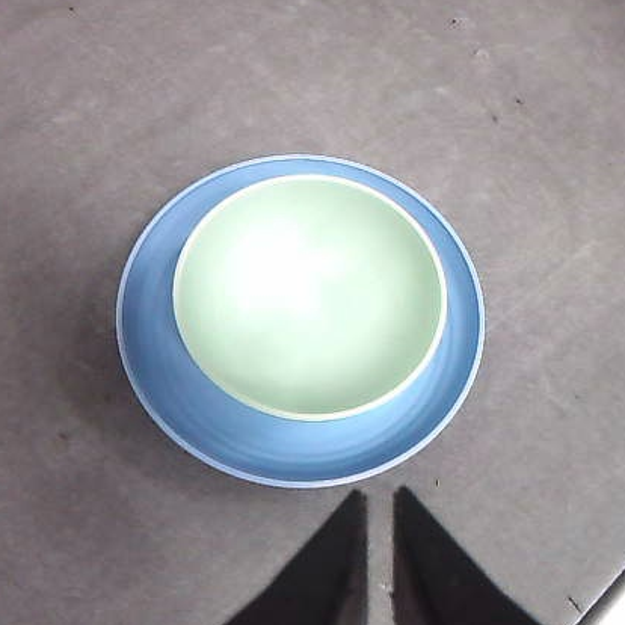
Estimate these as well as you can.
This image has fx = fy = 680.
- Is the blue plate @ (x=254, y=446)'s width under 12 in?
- Yes.
